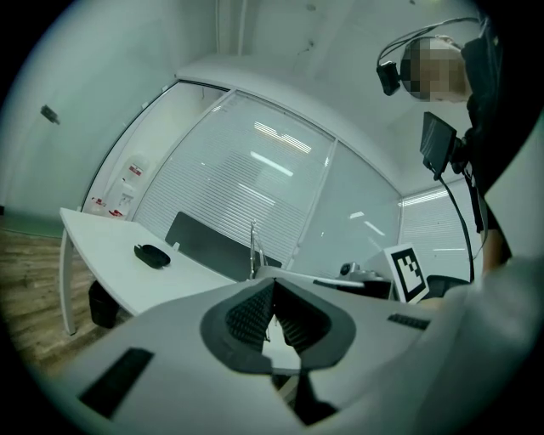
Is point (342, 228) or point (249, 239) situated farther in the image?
point (342, 228)

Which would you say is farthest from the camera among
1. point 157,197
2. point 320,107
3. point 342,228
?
point 320,107

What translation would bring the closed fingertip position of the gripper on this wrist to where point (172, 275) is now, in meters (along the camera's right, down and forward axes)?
(-0.431, 0.200, 0.330)

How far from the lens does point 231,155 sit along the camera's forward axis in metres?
0.91

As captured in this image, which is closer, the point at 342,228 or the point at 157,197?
the point at 157,197

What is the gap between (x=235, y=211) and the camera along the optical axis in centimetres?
84.8

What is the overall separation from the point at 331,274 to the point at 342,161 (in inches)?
41.45

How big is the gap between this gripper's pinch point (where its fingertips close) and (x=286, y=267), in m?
0.80

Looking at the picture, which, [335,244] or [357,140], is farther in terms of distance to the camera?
[357,140]

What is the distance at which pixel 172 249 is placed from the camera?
2.276 ft

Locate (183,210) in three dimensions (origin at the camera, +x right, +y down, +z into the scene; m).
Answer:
(-0.602, -0.043, 0.778)

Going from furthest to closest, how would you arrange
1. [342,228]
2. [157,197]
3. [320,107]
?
[320,107] → [342,228] → [157,197]

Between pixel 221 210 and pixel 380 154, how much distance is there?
6.390ft

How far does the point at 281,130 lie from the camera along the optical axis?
3.436ft

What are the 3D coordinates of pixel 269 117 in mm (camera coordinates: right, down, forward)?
(-14, -949, 1052)

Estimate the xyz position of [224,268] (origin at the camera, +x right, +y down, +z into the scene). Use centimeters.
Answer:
(-29.2, 32.5, 75.1)

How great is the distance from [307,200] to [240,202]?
0.50 meters

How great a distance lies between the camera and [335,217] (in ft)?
3.27

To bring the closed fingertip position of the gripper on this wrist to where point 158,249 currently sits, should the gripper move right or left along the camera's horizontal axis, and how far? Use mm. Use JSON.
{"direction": "left", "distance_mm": 564}

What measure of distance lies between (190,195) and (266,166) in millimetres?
596

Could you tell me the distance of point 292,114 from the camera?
1.10 m

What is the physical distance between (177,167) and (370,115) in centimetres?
259.7

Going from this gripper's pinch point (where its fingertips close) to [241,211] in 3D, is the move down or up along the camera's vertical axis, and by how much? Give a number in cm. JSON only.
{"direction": "up", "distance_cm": 9.0}

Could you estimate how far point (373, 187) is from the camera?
116.2 cm

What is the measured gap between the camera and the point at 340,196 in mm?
1041

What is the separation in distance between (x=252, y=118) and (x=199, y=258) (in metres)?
1.24

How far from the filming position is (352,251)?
985 millimetres
